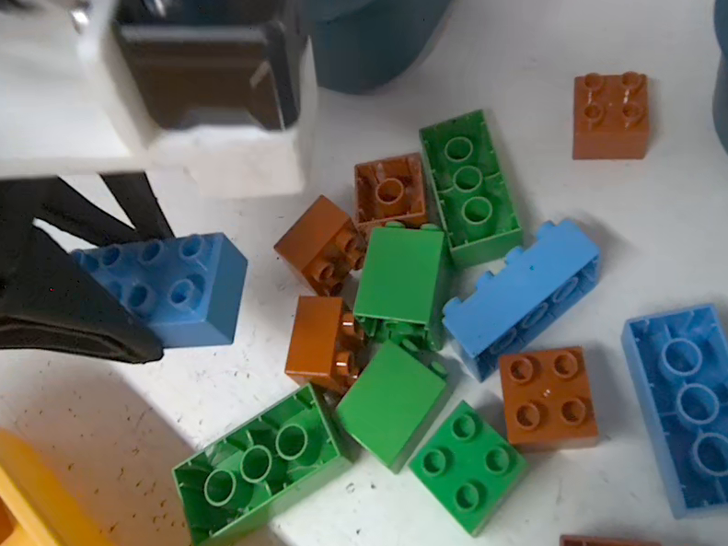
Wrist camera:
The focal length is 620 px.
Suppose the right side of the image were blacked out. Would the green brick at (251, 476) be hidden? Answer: no
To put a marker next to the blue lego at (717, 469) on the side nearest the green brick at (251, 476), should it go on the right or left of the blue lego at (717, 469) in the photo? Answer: left
